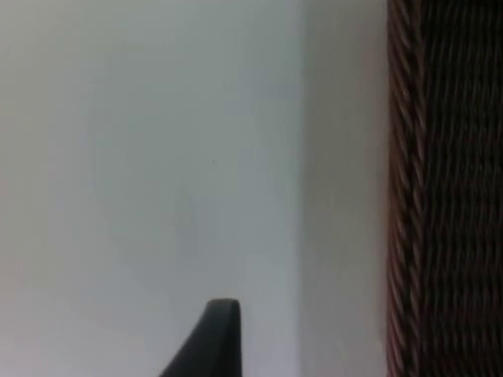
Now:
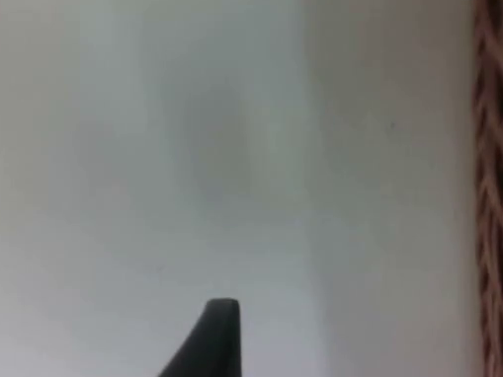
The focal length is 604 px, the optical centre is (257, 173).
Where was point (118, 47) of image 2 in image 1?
[222, 46]
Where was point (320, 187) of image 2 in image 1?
[311, 135]
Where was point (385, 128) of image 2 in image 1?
[348, 113]
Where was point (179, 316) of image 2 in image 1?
[226, 186]
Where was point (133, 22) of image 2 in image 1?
[232, 36]
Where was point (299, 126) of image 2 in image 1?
[304, 102]
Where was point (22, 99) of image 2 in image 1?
[173, 60]
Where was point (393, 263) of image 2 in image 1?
[345, 186]
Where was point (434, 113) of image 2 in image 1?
[374, 111]
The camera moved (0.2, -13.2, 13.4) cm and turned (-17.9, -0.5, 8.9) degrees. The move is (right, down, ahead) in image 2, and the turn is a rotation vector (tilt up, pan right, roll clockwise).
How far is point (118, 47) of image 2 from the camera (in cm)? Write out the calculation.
Same point in image 1: (222, 46)
Lens distortion: small
With the camera's turn undone = (222, 46) rotated by (17.9, 0.5, -8.9) degrees = (186, -164)
Parallax in y = -164 − 47 = -211 px
Pixels from centre = -164 − 173 = -337 px
Depth = (focal length × move down − pixels from centre × move ahead) / parallax = (604 × (-13.2) − (-337) × 13.4) / (-211) = (-7972.8 − (-4515.8)) / (-211) = -3457 / (-211) = 16.4 cm
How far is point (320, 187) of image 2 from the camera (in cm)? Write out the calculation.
Same point in image 1: (311, 135)
Lens distortion: small
With the camera's turn undone = (311, 135) rotated by (17.9, 0.5, -8.9) degrees = (298, -74)
Parallax in y = -74 − 187 = -261 px
Pixels from centre = -74 − 173 = -247 px
Depth = (focal length × move down − pixels from centre × move ahead) / parallax = (604 × (-13.2) − (-247) × 13.4) / (-261) = (-7972.8 − (-3309.8)) / (-261) = -4663 / (-261) = 17.9 cm
